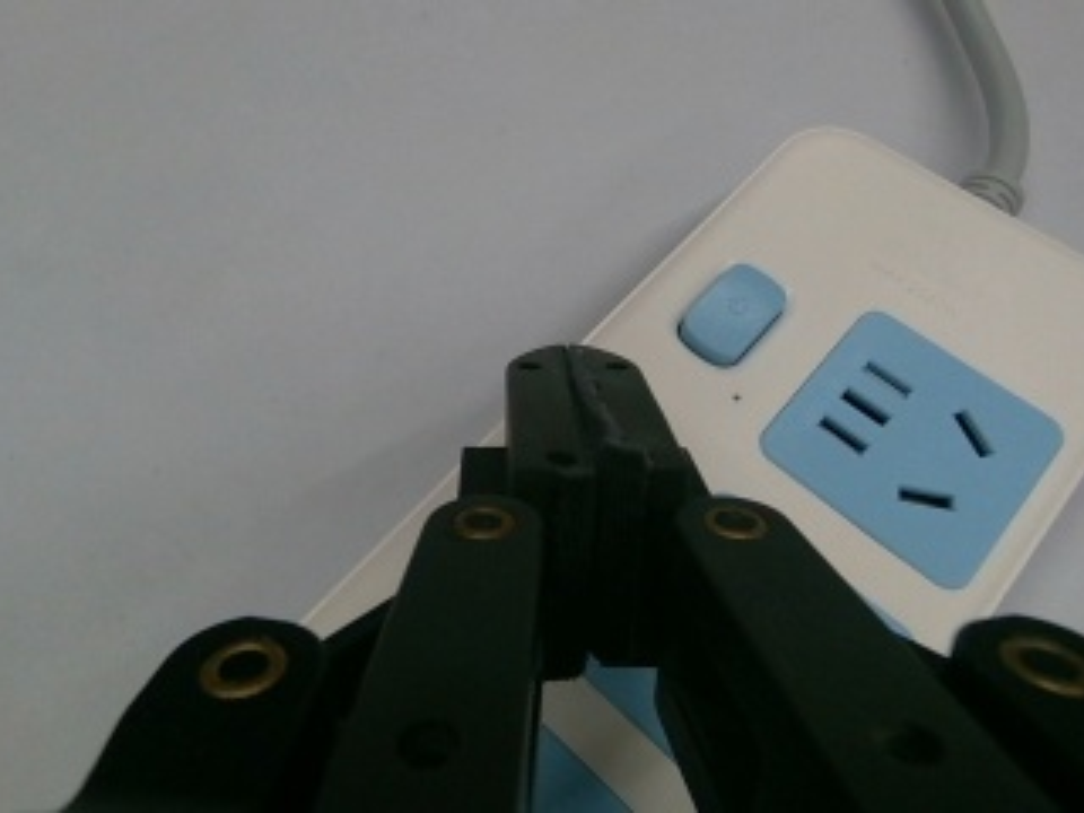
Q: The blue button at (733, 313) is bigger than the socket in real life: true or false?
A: false
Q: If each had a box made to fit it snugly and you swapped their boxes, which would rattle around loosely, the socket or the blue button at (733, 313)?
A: the blue button
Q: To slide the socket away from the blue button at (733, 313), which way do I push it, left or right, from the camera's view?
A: right
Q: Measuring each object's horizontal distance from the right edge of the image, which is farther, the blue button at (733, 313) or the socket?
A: the blue button
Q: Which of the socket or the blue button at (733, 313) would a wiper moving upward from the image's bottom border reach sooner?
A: the socket
